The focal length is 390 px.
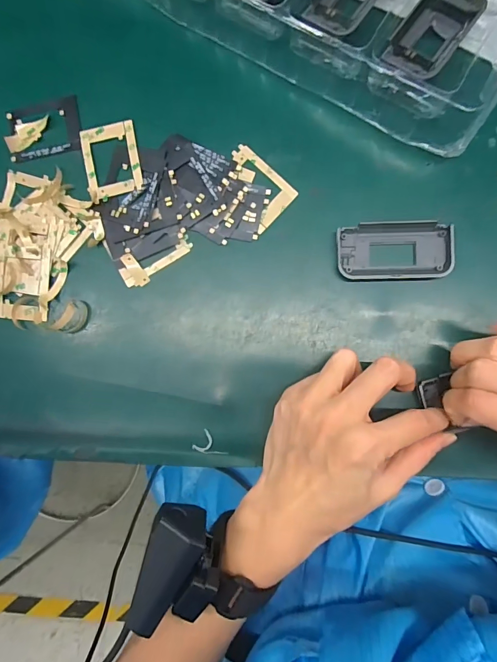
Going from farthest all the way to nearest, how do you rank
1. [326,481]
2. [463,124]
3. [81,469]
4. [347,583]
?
1. [81,469]
2. [347,583]
3. [463,124]
4. [326,481]

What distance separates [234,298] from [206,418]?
8.6 centimetres

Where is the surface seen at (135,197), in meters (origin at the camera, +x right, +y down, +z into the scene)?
(-0.081, -0.096, 0.279)

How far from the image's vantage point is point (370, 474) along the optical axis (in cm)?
21.3

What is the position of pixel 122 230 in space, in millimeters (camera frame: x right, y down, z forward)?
(-90, -72, 278)

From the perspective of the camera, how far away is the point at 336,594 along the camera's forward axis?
1.045ft

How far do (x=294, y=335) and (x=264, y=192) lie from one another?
0.336 ft

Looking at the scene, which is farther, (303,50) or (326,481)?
(303,50)

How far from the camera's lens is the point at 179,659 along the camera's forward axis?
9.41 inches

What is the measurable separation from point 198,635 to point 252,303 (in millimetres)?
222

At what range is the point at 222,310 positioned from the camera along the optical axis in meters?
0.27

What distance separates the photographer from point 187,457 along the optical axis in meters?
0.27

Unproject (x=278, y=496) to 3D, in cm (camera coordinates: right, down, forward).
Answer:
(1.9, 10.2, 23.4)

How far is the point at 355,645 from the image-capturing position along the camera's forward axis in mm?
221

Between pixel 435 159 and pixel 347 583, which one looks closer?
pixel 435 159

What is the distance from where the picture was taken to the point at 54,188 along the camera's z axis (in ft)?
0.92

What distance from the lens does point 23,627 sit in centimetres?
103.9

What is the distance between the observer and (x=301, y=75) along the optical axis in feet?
0.90

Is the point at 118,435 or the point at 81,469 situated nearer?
the point at 118,435

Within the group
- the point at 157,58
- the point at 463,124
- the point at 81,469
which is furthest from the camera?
the point at 81,469

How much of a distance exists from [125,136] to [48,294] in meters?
0.13

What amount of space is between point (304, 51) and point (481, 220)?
0.549 feet
